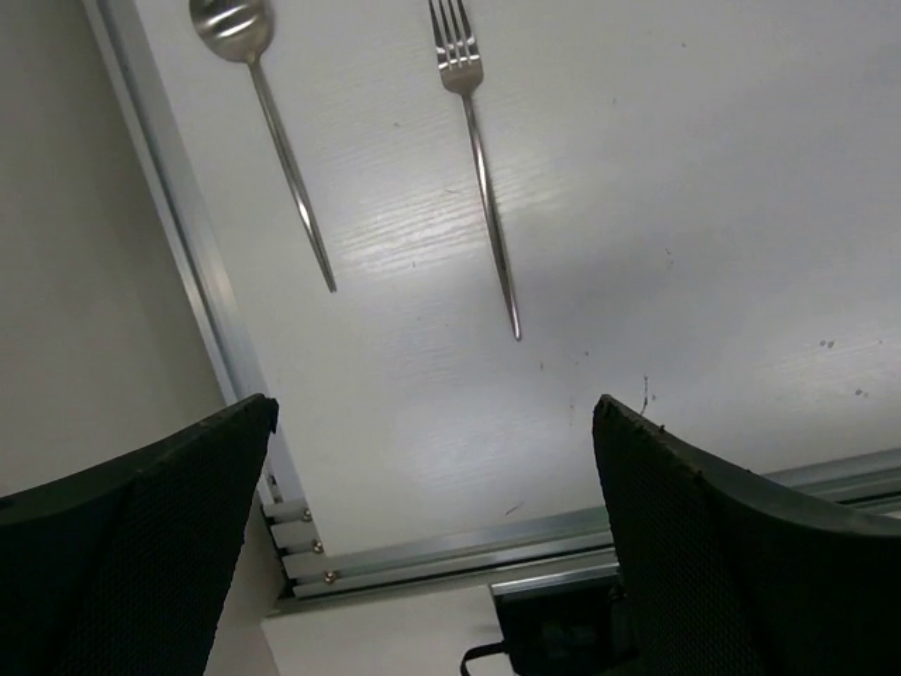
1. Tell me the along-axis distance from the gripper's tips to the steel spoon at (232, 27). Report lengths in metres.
0.30
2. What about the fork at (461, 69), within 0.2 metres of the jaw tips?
No
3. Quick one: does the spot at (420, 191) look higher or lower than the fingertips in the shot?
Higher
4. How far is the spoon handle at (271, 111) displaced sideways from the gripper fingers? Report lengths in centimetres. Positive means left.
12
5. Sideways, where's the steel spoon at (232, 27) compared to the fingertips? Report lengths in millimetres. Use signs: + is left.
136
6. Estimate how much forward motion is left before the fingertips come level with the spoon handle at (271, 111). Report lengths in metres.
0.27
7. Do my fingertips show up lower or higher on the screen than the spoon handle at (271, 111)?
Lower
